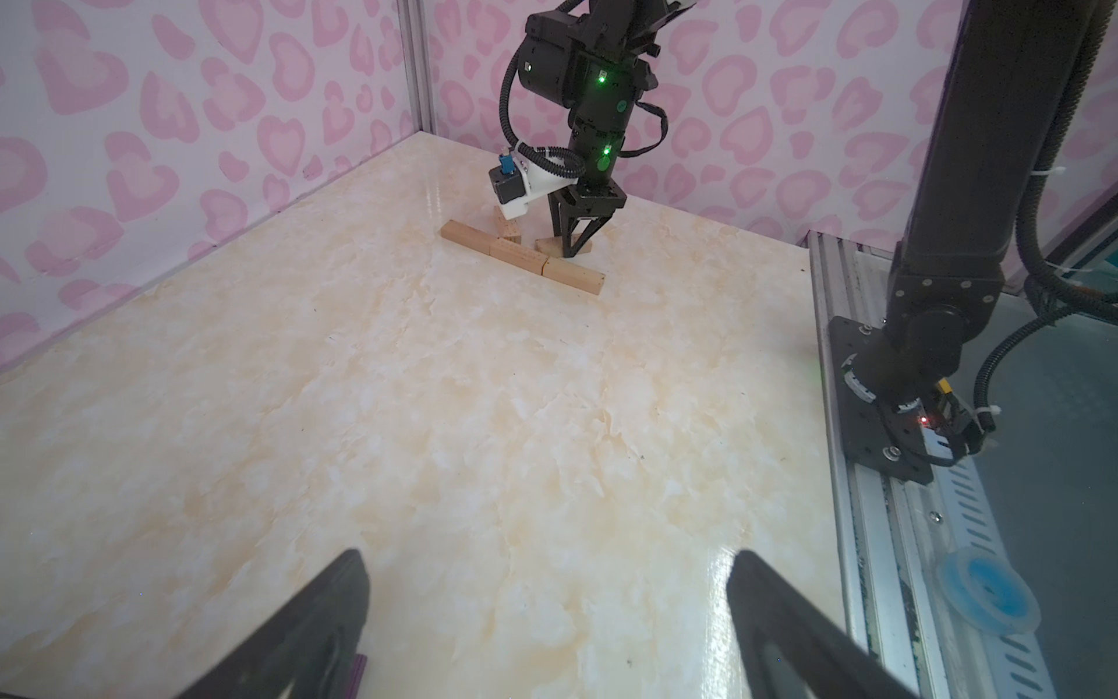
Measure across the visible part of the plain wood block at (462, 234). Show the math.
True span ≈ 7.0 cm
Opposite edges: (443, 226), (490, 245)
Apparent span = √((490 - 443)² + (245 - 226)²) = 51 px
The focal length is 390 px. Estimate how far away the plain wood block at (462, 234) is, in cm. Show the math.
Depth = focal length × true span / apparent span = 390 × 7.0 / 51 = 53.5 cm
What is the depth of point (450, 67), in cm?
70.0
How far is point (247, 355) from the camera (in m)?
0.380
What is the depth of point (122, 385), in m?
0.347
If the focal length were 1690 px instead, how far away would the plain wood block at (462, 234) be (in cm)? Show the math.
Depth = focal length × true span / apparent span = 1690 × 7.0 / 51 = 232.0 cm
